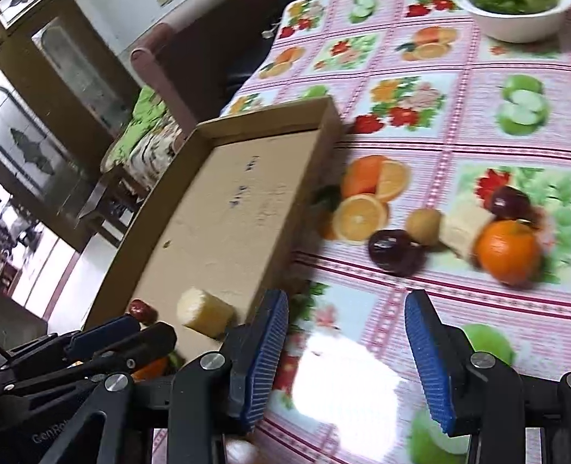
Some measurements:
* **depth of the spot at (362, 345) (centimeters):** 19.2
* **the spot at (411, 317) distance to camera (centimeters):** 10.7
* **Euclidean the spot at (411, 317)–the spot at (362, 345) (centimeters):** 9.3
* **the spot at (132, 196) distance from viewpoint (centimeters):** 222.1
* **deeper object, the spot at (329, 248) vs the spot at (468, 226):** spot at (329, 248)
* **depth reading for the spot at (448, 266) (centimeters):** 19.0
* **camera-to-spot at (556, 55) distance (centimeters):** 22.0
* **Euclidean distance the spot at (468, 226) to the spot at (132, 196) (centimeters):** 239.3
